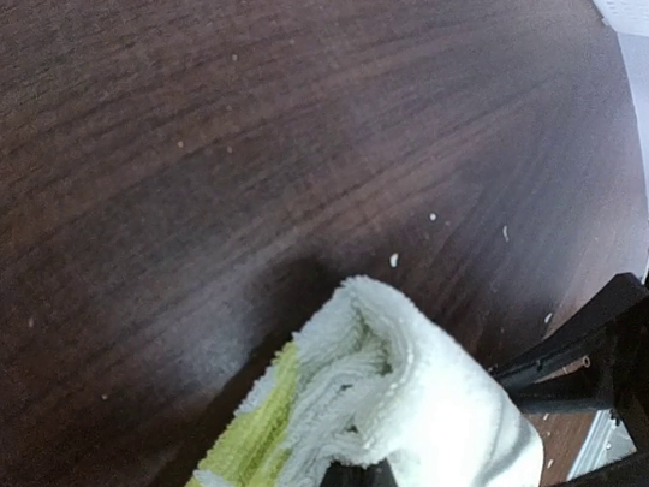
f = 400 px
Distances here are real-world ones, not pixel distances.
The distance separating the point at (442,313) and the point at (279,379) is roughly 6 cm.
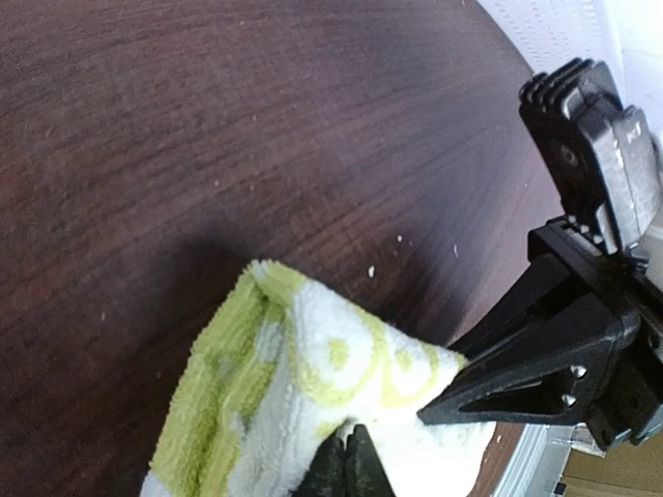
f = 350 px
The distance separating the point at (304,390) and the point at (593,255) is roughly 13 cm.
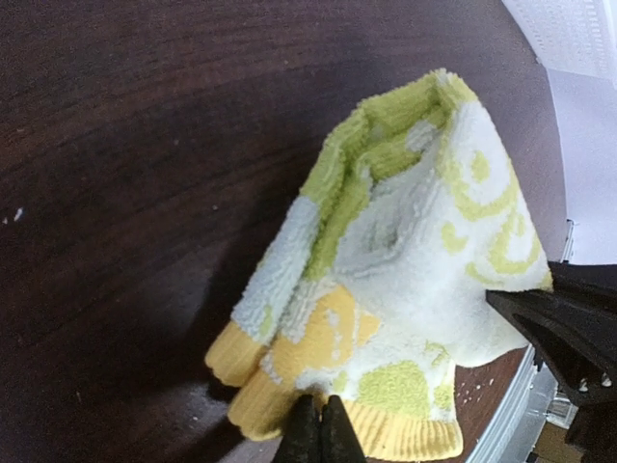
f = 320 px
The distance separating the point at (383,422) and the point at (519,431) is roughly 45 cm.
